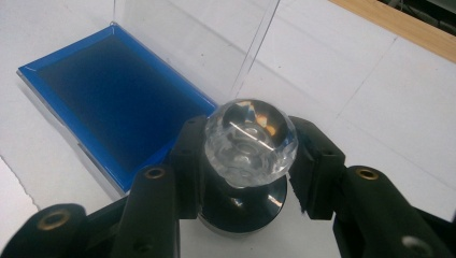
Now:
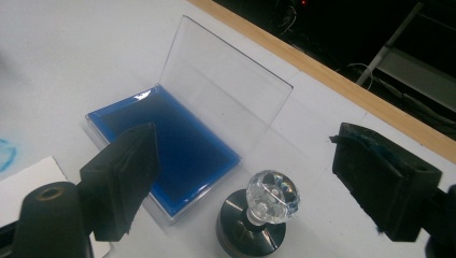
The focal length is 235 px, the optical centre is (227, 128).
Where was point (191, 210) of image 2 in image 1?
hidden
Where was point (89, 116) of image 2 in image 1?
[22, 72]
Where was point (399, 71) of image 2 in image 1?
out of view
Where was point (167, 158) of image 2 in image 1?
[122, 116]
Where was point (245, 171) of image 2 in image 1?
hidden
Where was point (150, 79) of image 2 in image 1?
[108, 18]
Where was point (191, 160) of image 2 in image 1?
[155, 116]
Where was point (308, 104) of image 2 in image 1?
[316, 33]
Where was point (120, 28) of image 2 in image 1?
out of view
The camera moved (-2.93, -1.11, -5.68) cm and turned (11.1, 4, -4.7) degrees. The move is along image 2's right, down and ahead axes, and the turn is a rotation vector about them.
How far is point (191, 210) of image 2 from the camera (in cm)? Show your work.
In image 1: hidden, so can't triangulate
Estimated depth ≈ 19.9 cm
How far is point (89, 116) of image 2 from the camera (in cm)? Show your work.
In image 1: (22, 72)
Lens distortion: small
With the camera's turn undone = (22, 72) rotated by (-11.1, -4, 4.7) degrees = (3, 99)
Disparity in x = 3 - 89 = -86 px
Pixels from centre = 3 - 227 = -224 px
Depth = (focal length * move right - pixels from centre * move ahead) / disparity = (235 * (-2.93) - (-224) * (-5.68)) / (-86) = (-688.55 - 1272.32) / (-86) = -1960.87 / (-86) = 22.8 cm
